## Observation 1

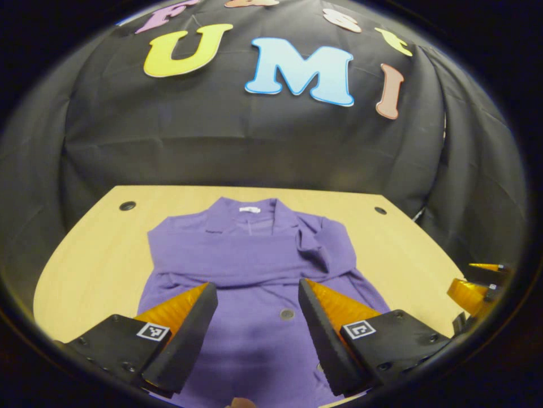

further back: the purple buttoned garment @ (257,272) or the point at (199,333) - the purple buttoned garment @ (257,272)
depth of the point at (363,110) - 0.557 m
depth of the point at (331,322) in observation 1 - 0.079 m
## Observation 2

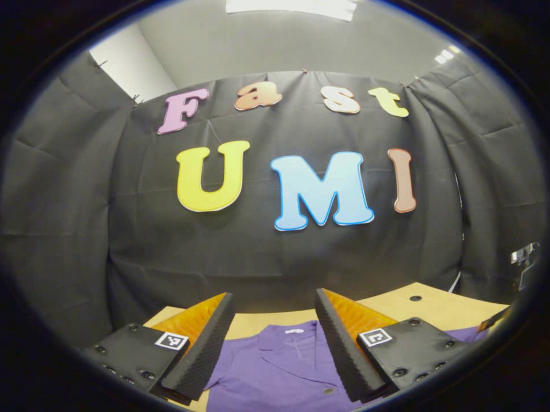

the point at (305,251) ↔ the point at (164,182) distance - 0.747 m
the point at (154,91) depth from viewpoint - 1.573 m
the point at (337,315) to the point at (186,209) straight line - 0.773 m
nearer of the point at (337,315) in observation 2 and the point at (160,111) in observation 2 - the point at (337,315) in observation 2
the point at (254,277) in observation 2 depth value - 0.659 m
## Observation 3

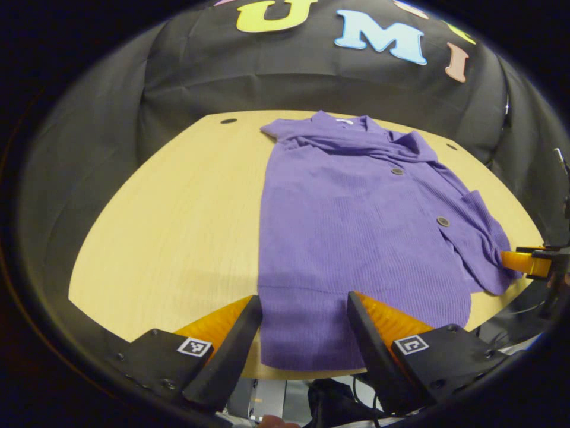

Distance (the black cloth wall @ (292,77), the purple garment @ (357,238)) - 0.752 m
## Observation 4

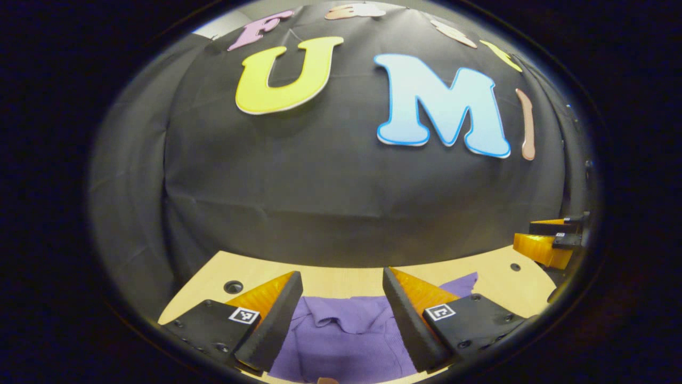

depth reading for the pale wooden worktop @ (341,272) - 0.455 m
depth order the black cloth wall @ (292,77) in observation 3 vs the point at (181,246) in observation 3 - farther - the black cloth wall @ (292,77) in observation 3
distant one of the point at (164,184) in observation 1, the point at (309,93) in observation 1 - the point at (164,184) in observation 1
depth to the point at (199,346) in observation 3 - 0.063 m
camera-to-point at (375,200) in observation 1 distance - 0.711 m
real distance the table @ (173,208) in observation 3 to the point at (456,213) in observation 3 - 0.465 m
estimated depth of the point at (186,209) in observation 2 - 0.736 m
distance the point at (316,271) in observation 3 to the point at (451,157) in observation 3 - 0.678 m
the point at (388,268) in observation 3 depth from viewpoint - 0.177 m
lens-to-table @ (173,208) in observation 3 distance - 0.258 m
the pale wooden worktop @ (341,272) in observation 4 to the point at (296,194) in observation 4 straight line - 0.282 m
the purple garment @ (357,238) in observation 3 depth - 0.212 m
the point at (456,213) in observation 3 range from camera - 0.226 m
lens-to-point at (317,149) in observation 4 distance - 0.389 m
